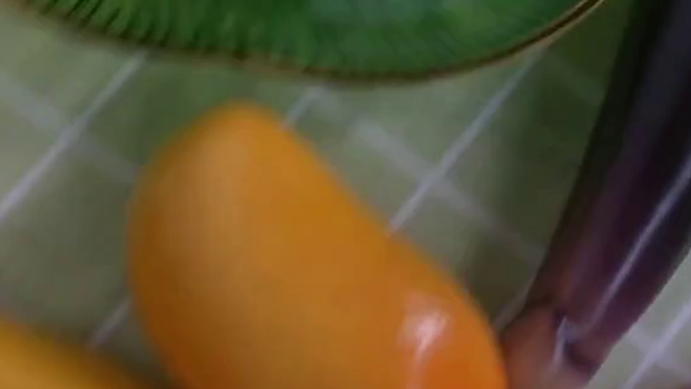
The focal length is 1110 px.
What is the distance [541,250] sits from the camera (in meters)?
0.30

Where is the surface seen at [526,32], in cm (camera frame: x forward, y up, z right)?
(27.9, 4.1, 4.6)

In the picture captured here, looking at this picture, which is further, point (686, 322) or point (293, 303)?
point (686, 322)

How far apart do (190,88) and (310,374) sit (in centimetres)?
9.5

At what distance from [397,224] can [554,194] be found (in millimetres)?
44

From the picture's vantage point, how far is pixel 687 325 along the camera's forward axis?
30.8cm

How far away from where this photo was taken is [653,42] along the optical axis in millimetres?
268

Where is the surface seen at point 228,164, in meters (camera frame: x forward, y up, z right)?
(0.252, 0.007, -0.025)

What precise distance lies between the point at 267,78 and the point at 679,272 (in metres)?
0.13

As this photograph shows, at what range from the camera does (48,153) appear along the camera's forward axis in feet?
1.00

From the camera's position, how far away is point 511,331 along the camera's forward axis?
0.919 ft

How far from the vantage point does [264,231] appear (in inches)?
9.76

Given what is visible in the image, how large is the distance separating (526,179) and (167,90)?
10.0 centimetres

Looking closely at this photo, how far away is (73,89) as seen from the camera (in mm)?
305

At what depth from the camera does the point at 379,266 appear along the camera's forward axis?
0.817 feet

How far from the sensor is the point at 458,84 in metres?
0.31

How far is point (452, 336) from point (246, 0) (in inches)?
4.01

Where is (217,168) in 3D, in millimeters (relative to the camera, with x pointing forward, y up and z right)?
(252, 6, -28)

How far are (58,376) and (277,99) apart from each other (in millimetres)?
91
